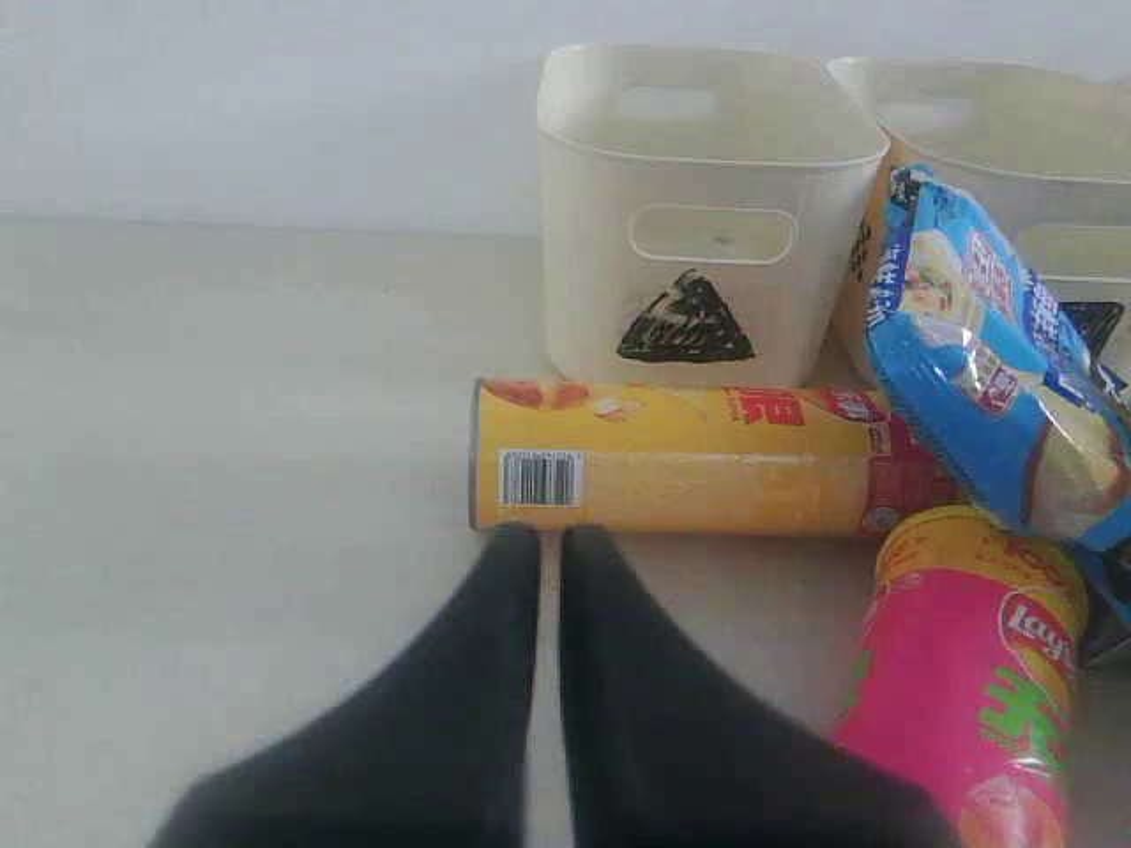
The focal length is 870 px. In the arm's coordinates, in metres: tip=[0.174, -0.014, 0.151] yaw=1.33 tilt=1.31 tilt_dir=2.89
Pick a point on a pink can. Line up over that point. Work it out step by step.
Pink can: at (972, 672)
Spot straight below the gripper: below the image
Gap right in the image ≈ 0.119 m
Gap up in the image ≈ 0.077 m
Image right, in the arm's axes = (cos(yaw), sin(yaw)) = (cos(1.33), sin(1.33)) = (0.238, 0.971)
Image up, in the arm's axes = (-sin(yaw), cos(yaw)) = (-0.971, 0.238)
Move = gap right × image right + gap up × image up = 0.119 × (0.238, 0.971) + 0.077 × (-0.971, 0.238) = (-0.046, 0.134) m
Target = tip + move = (0.174, -0.014) + (-0.046, 0.134) = (0.128, 0.120) m
Distance to move = √((-0.046)² + 0.134²) = 0.142 m
Already lined up (within 0.02 m)? 0.142 ≥ 0.02, so no
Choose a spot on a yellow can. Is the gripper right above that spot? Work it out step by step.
Yellow can: at (690, 460)
Spot straight below the gripper: below the image
Gap right in the image ≈ 0.053 m
Gap up in the image ≈ 0.179 m
Image right, in the arm's axes = (cos(yaw), sin(yaw)) = (cos(1.33), sin(1.33)) = (0.238, 0.971)
Image up, in the arm's axes = (-sin(yaw), cos(yaw)) = (-0.971, 0.238)
Move = gap right × image right + gap up × image up = 0.053 × (0.238, 0.971) + 0.179 × (-0.971, 0.238) = (-0.161, 0.094) m
Target = tip + move = (0.174, -0.014) + (-0.161, 0.094) = (0.013, 0.080) m
Distance to move = √((-0.161)² + 0.094²) = 0.186 m
Lined up (within 0.02 m)? 0.186 ≥ 0.02, so no
